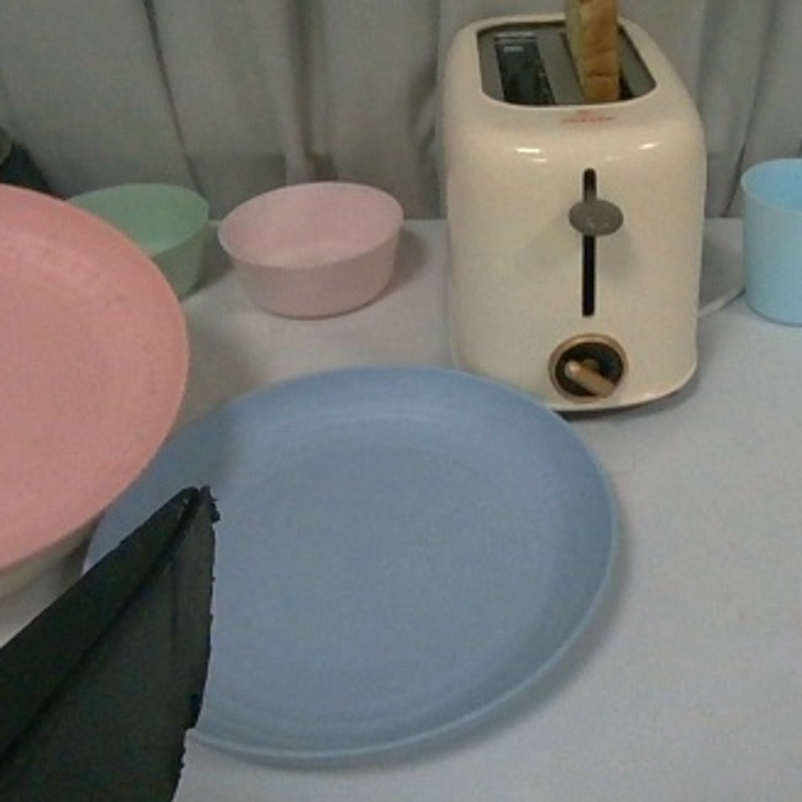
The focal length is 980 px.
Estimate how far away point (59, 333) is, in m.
0.472
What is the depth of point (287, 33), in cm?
62.3
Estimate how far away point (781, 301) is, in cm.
59.0
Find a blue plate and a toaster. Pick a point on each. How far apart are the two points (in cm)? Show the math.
Blue plate: at (419, 526), depth ≈ 44.7 cm
Toaster: at (570, 191), depth ≈ 44.7 cm
Difference across the image ≈ 16.9 cm
Depth difference = 44.7 − 44.7 = 0.0 cm
Distance = √(difference across the image² + depth difference²) = √(16.9² + 0.0²) = 16.9 cm
